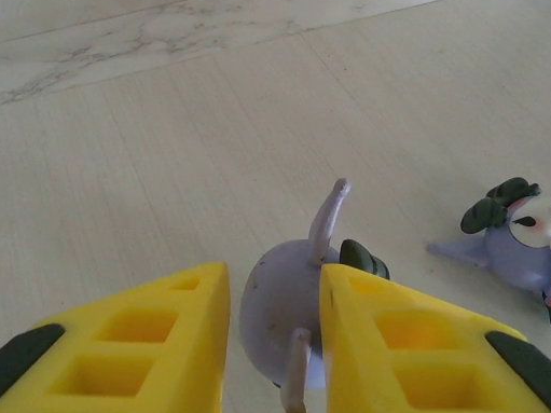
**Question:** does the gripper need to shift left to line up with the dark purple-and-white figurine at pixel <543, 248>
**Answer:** No

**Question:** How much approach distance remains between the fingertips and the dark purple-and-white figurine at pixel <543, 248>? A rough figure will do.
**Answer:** 0.04 meters

